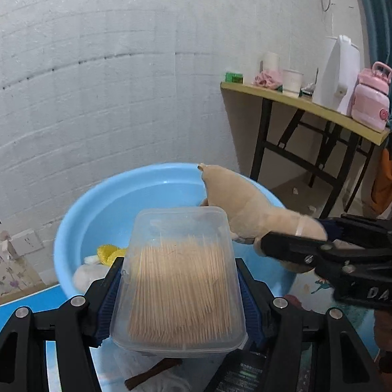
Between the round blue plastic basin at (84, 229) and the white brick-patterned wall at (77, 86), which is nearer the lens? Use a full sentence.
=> Of the two, the white brick-patterned wall at (77, 86) and the round blue plastic basin at (84, 229), the one nearest the camera is the round blue plastic basin.
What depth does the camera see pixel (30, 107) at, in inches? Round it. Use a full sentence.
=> The range from the camera to pixel (30, 107) is 15 inches.
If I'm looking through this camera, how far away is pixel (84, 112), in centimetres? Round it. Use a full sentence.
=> The camera is separated from pixel (84, 112) by 48 centimetres.
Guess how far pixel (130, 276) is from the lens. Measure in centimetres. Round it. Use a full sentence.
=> Along the camera's viewing axis, pixel (130, 276) is 9 centimetres out.
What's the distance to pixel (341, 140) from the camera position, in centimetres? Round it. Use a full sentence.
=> Pixel (341, 140) lies at roughly 114 centimetres from the camera.
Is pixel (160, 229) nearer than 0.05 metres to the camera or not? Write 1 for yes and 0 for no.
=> 0
